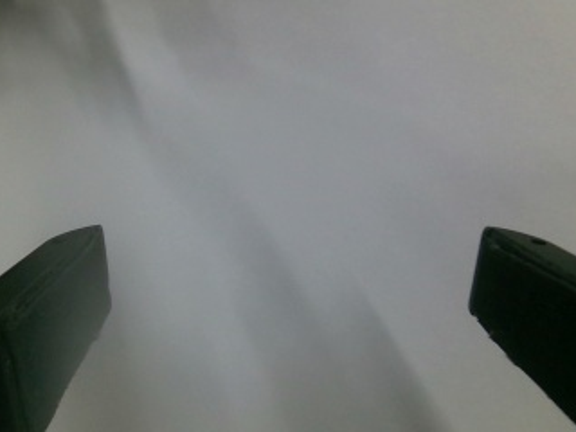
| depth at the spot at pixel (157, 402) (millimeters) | 131 |
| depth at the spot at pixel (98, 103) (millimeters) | 212 |
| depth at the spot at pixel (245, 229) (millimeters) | 167 |
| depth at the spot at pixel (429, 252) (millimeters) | 160 |
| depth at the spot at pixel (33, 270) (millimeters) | 66 |
